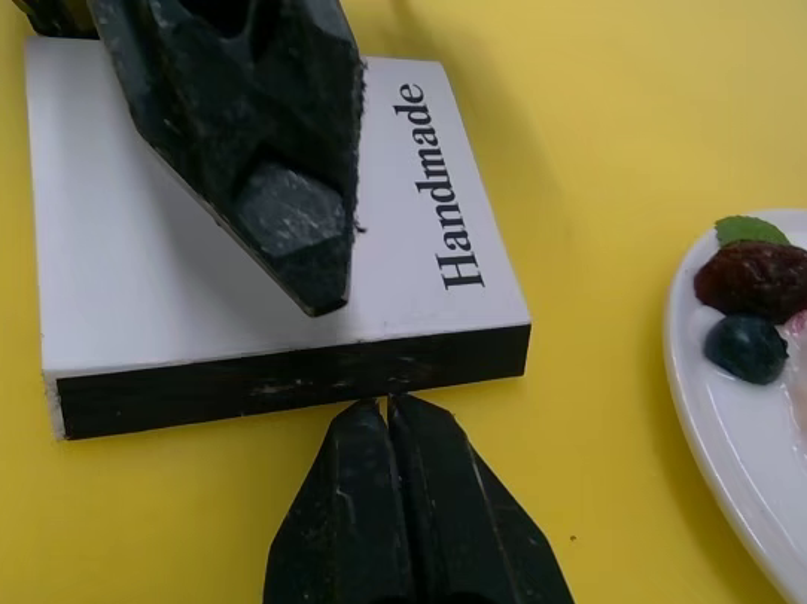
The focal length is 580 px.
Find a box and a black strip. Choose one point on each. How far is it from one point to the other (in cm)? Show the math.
Box: at (168, 331), depth ~ 9.0 cm
Black strip: at (103, 405), depth ~ 8.8 cm
Gap in the image plane ~ 1.5 cm
Depth gap = 9.0 - 8.8 = 0.2 cm
Distance = sqrt(gap in the image plane**2 + depth gap**2) = sqrt(1.5**2 + 0.2**2) = 1.5 cm
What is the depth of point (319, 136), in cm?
7.0
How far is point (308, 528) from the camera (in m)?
0.070
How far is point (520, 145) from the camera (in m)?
0.151
